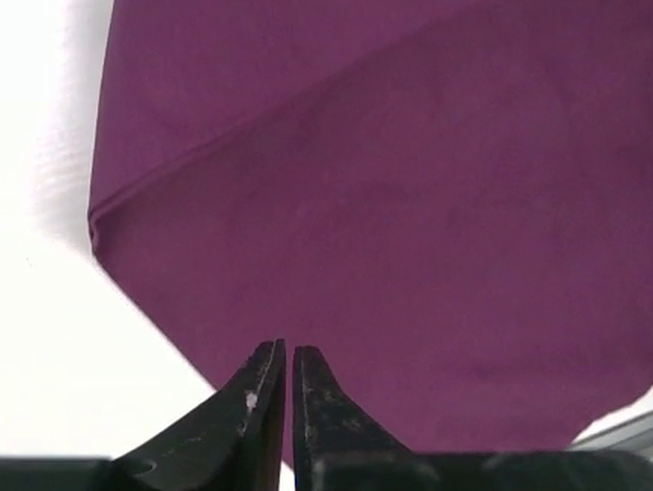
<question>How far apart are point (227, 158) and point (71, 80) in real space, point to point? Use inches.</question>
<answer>2.2 in</answer>
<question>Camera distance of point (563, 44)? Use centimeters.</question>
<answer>23.9 cm</answer>
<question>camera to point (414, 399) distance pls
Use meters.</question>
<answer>0.280 m</answer>
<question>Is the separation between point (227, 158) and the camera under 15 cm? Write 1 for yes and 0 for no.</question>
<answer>0</answer>
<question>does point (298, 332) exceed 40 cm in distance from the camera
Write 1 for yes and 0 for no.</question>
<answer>0</answer>
